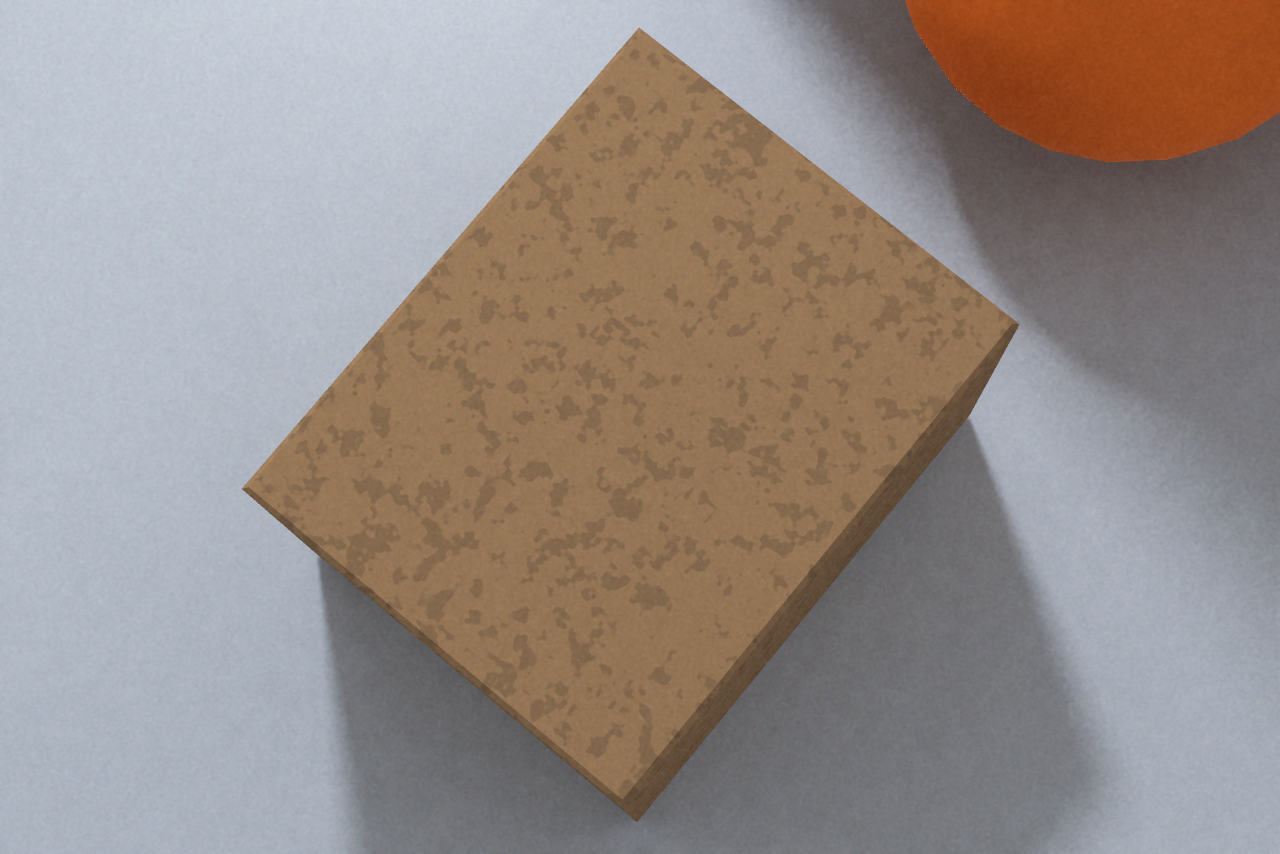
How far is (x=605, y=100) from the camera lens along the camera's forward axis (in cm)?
34.8

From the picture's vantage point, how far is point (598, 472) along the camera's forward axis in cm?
33.9

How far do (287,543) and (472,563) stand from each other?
0.257ft

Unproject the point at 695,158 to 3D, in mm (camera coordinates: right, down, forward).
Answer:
(8, -38, 347)

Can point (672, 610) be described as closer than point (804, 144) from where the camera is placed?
Yes

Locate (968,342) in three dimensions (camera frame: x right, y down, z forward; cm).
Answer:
(4.5, -1.2, 34.1)

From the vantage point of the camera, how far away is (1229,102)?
0.368 metres

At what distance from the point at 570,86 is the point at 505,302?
8.7 centimetres

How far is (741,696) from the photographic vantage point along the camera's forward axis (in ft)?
1.313

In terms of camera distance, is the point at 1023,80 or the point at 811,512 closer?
the point at 811,512

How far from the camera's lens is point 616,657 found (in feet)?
1.095

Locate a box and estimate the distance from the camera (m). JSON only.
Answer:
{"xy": [636, 421], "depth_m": 0.340}

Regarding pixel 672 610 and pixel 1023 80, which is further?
pixel 1023 80

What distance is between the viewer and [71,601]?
1.332ft

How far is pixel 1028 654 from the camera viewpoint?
0.400m

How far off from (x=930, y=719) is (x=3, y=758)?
150 mm

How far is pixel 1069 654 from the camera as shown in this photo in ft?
1.312

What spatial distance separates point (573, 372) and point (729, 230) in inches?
1.16
